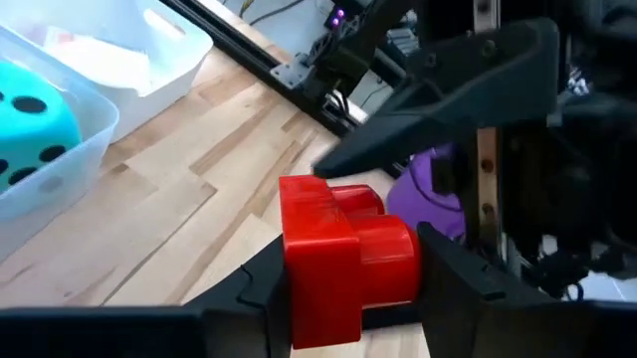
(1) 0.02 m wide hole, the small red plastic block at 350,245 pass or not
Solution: No.
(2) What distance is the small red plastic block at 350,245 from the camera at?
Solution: 0.077 m.
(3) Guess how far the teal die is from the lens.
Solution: 0.207 m.
